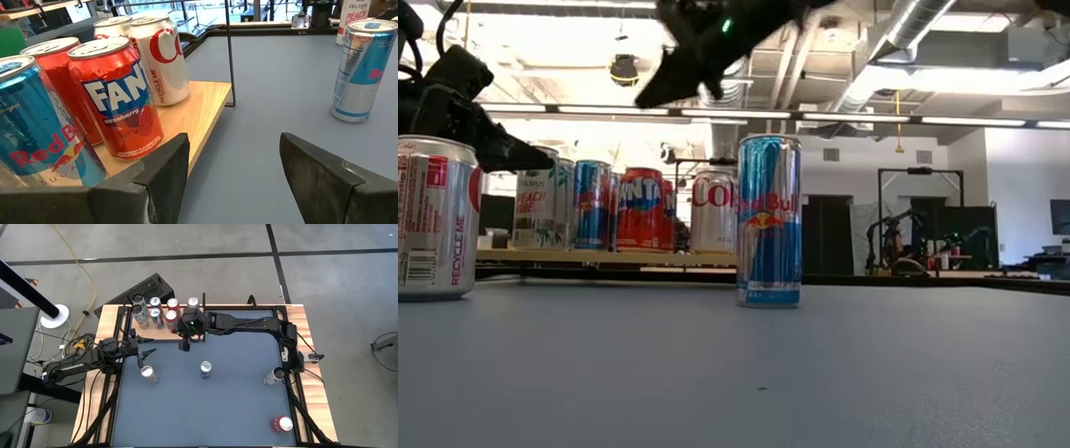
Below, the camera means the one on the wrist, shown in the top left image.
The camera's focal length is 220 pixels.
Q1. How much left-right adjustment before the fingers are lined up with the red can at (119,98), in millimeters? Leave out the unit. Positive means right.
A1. -99

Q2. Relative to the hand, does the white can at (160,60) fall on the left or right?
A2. left

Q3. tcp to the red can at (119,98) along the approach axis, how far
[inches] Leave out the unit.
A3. 3.6

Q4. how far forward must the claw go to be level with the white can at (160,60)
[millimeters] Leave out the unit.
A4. 189

